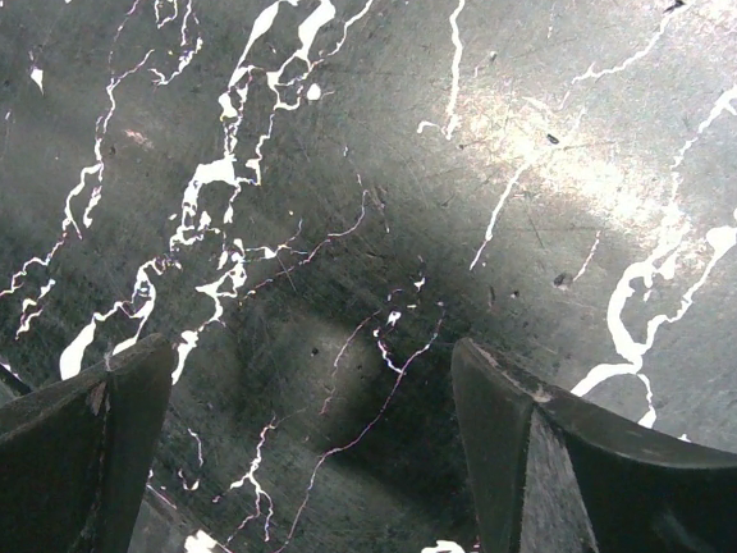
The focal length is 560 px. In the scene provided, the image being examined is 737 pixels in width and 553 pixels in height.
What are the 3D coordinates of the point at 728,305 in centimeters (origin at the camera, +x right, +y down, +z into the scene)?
(10.0, 0.8, 15.8)

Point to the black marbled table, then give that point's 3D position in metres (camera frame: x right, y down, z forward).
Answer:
(563, 163), at (0.055, -0.032, 0.161)

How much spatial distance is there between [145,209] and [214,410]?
72mm

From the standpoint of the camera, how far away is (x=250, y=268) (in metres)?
0.179

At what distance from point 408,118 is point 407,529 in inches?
5.12

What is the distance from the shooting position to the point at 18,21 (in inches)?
7.22

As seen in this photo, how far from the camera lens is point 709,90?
0.154 metres

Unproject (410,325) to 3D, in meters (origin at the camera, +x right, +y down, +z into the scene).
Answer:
(0.013, 0.015, 0.173)

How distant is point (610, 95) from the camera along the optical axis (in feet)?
0.517

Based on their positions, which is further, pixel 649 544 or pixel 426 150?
pixel 426 150

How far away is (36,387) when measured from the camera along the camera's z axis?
197 millimetres

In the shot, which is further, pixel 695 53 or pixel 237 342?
pixel 237 342

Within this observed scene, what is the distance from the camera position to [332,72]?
0.554 ft

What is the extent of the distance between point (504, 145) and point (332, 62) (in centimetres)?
5.7

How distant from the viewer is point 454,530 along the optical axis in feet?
0.582

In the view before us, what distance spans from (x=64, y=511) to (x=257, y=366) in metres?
0.098

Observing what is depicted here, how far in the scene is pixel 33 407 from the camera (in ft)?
0.297

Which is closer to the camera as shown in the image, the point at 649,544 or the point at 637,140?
the point at 649,544
